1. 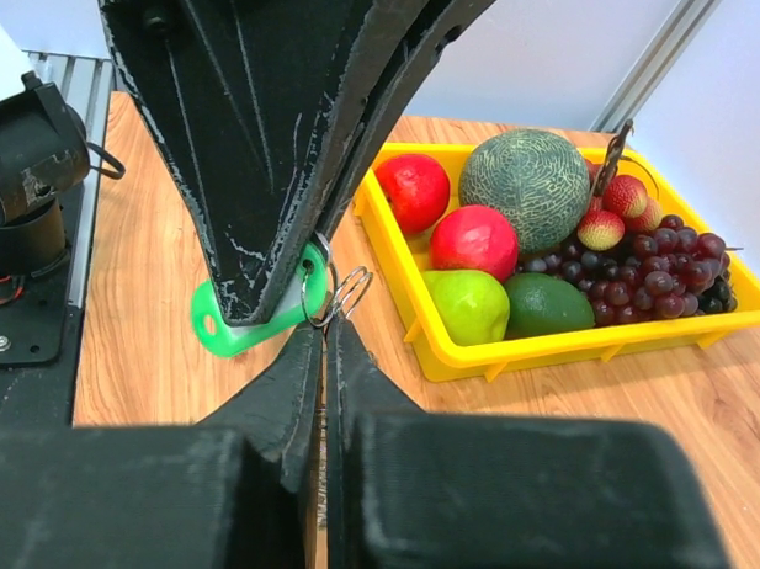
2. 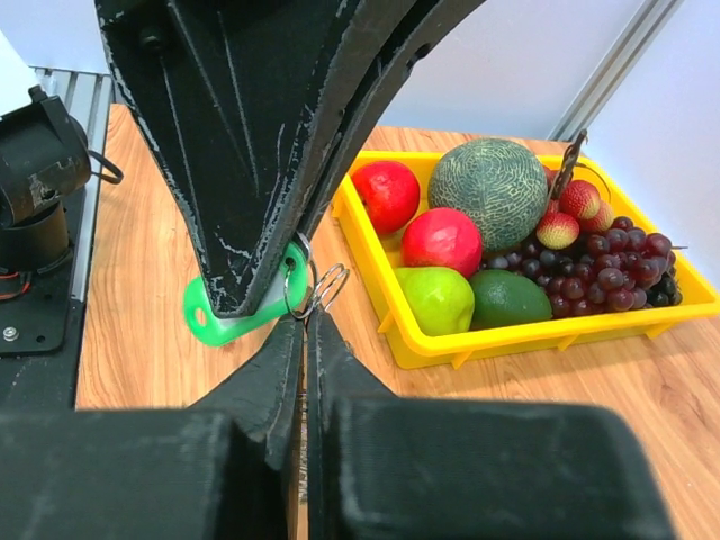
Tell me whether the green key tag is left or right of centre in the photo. left
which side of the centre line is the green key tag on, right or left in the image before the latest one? left
